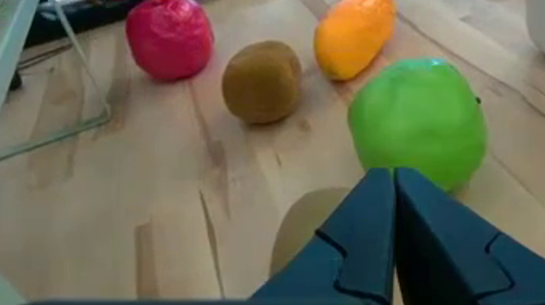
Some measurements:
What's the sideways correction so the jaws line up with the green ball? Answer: Looks like 22mm right.
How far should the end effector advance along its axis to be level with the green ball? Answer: About 148mm along the axis.
